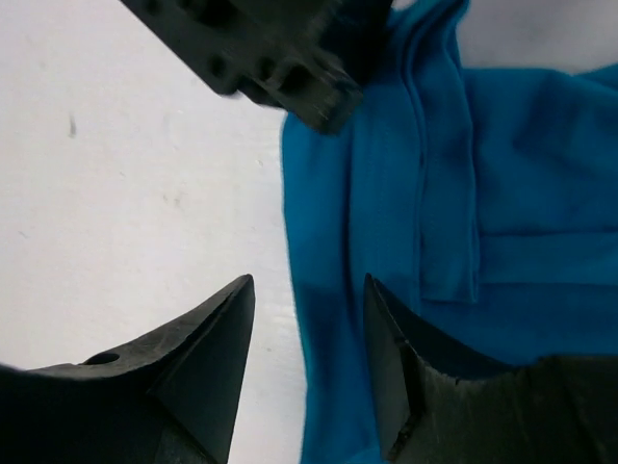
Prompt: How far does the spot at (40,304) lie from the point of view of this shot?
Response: Maybe 252 millimeters.

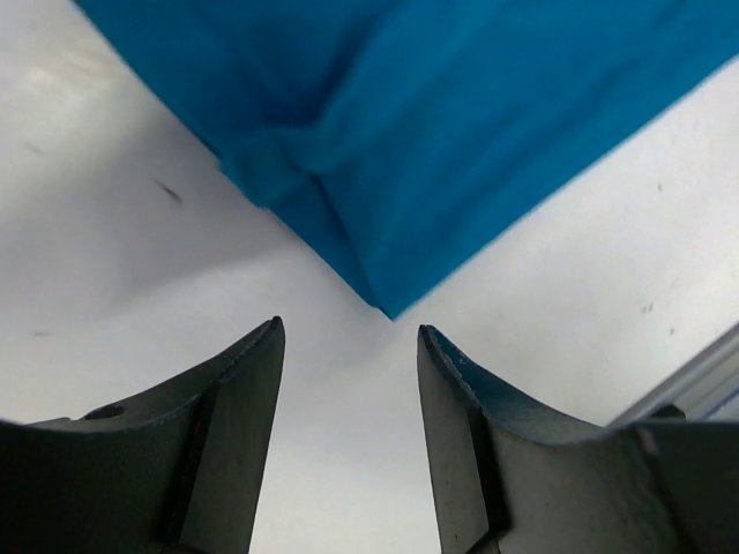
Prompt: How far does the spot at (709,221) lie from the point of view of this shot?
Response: Maybe 271 millimeters.

